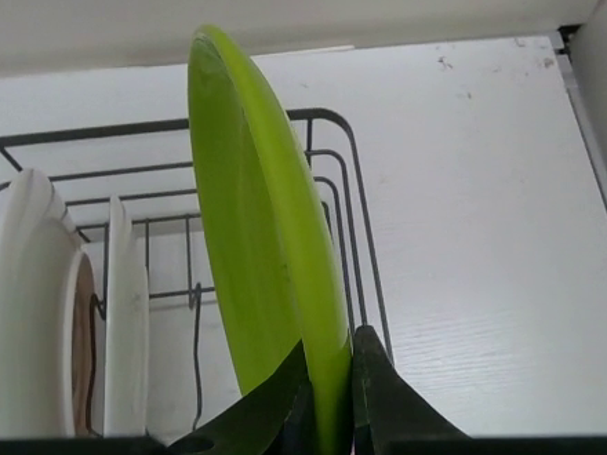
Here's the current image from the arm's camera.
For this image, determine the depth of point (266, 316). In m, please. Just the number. 0.208
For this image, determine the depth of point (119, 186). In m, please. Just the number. 0.467
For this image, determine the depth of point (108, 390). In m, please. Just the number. 0.229
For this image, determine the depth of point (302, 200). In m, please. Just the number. 0.109
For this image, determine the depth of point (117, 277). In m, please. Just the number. 0.256
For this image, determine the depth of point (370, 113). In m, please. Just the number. 0.485
